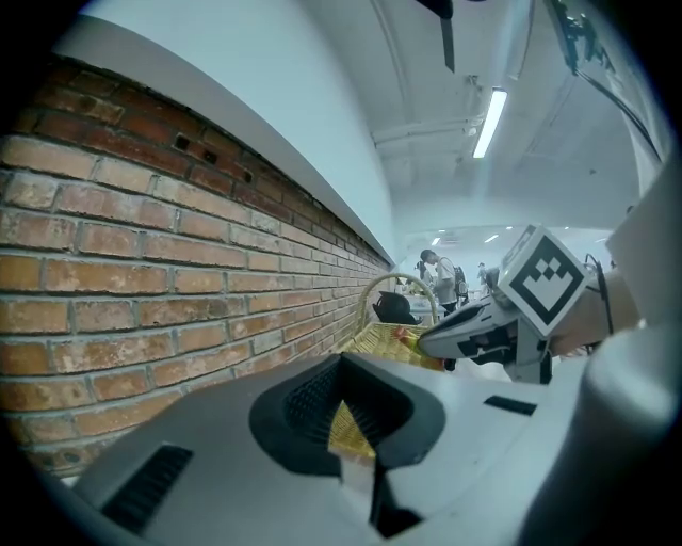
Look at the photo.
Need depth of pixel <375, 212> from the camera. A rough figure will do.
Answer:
The camera sees pixel <375, 212> at a depth of 1294 mm.
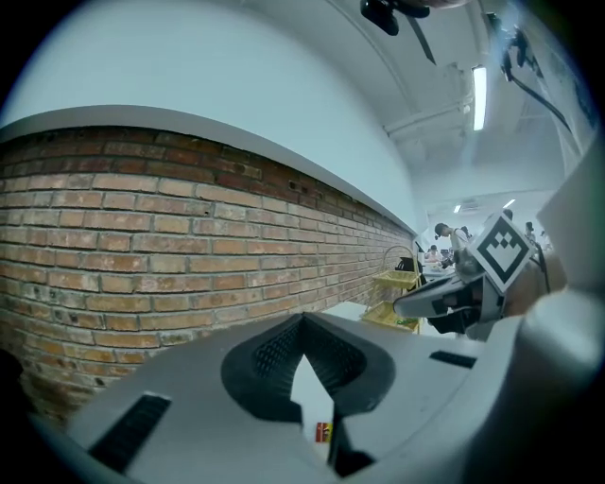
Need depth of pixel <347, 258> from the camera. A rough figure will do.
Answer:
The camera sees pixel <347, 258> at a depth of 896 mm.
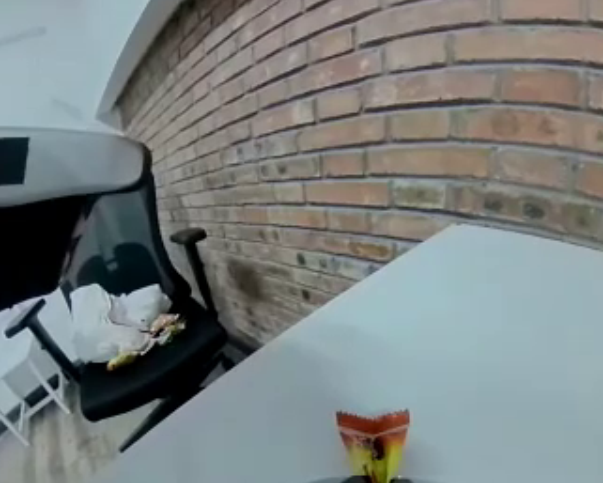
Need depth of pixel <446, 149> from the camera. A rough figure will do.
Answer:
The camera sees pixel <446, 149> at a depth of 434 mm.
